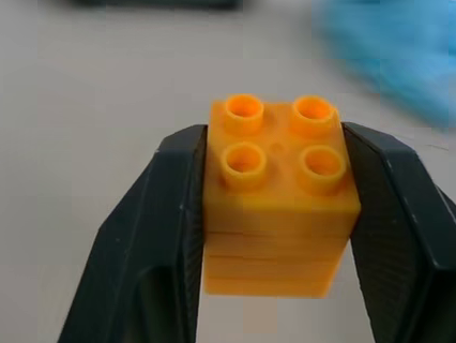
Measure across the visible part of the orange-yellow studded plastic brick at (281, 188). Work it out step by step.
Real size: about 4.7 cm
Opposite edges: (279, 295), (284, 103)
Size in pixels = sqrt((284 - 279)^2 + (295 - 103)^2) = 192 px
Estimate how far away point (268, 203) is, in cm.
8.1
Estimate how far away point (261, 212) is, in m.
0.081
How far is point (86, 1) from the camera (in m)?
0.381
